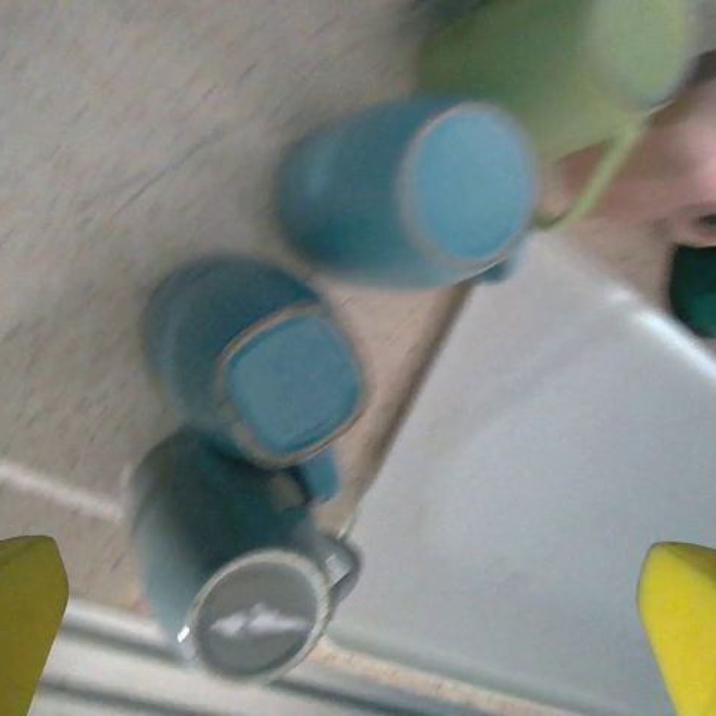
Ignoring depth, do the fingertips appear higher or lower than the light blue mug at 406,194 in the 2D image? In the 2D image, the fingertips appear lower than the light blue mug at 406,194.
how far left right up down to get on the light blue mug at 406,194 The move is 0.7 inches right and 1.3 inches up.
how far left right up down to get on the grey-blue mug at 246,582 The move is 1.4 inches left and 3.3 inches down.
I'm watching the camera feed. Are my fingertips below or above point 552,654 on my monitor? In the photo, the fingertips are above point 552,654.
